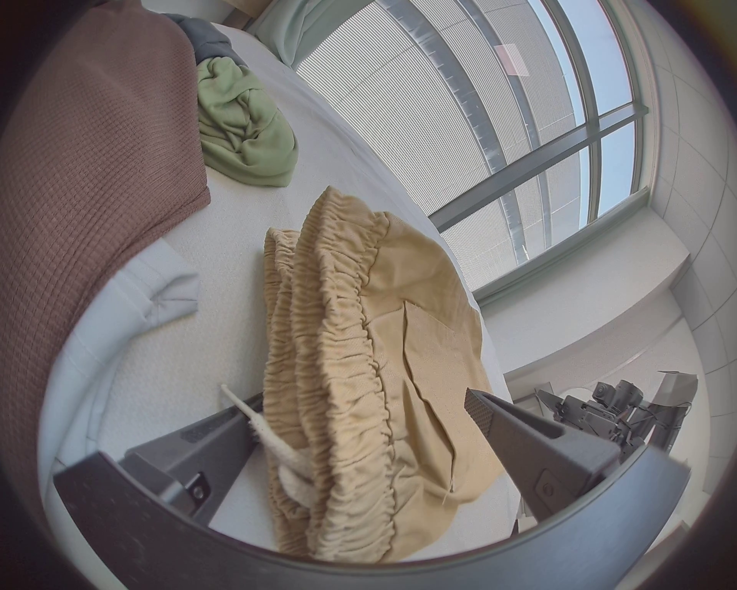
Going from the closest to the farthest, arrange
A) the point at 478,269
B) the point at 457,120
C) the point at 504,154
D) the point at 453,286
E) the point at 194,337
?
the point at 194,337 < the point at 453,286 < the point at 457,120 < the point at 504,154 < the point at 478,269

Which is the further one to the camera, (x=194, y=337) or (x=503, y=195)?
(x=503, y=195)

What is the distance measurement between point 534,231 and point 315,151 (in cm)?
204.9

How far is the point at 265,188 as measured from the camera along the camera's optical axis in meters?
0.124

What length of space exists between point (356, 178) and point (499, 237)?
1.672m

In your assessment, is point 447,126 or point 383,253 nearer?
point 383,253

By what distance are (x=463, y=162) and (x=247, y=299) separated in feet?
4.935

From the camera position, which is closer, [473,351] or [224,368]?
[224,368]

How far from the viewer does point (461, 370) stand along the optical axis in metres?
0.196

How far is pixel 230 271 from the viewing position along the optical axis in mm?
82

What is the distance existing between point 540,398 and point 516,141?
7.727 feet

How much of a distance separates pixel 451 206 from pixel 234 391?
158.2cm

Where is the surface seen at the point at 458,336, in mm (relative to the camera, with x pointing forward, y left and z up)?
(218, -105, -48)

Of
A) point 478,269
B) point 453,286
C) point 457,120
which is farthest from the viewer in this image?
point 478,269

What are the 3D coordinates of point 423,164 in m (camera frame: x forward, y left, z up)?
(1.092, -0.352, 0.826)

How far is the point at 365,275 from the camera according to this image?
0.299ft

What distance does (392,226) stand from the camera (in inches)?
3.56

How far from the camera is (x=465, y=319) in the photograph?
234mm

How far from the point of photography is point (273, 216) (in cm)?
12.0

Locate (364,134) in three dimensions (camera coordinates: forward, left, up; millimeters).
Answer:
(902, 22, 876)

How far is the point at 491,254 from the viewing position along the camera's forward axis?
1.637 meters

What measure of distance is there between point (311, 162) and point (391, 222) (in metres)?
0.183

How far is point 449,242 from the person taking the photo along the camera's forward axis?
4.933 ft
